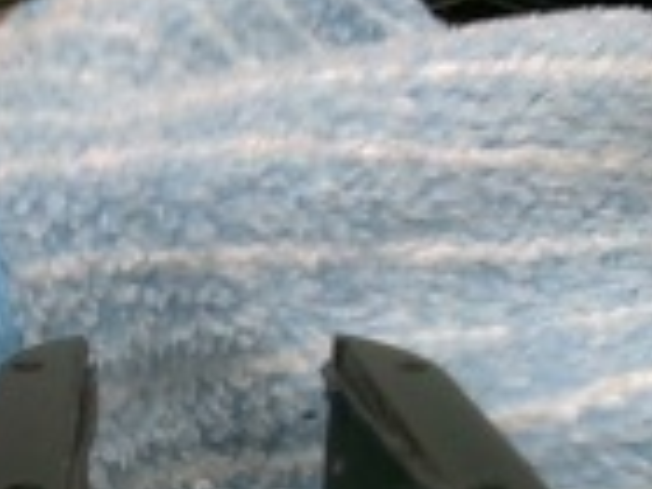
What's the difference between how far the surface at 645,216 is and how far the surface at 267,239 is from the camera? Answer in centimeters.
2.6
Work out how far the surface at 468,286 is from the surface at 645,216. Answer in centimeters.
3.0
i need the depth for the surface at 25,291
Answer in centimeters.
11.0
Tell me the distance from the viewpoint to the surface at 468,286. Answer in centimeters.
13.2
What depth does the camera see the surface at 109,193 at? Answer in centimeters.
11.5
